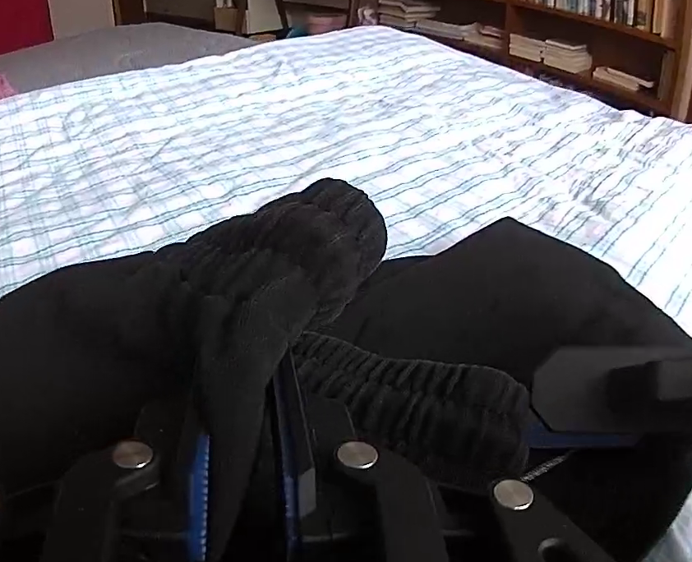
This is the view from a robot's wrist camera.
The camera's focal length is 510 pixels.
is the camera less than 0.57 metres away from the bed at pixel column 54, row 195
Yes

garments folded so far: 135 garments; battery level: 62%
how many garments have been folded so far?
135 garments

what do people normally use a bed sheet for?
it covers a mattress so there's a clean, comfy surface to sleep on.

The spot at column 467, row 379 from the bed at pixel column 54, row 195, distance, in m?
Approx. 0.407 metres

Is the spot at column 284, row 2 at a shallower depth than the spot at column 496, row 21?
No

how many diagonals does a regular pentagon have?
five

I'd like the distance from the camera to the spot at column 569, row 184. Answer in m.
Approx. 0.436 metres

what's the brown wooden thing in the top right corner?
a bookshelf

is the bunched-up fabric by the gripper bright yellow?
no, it's black

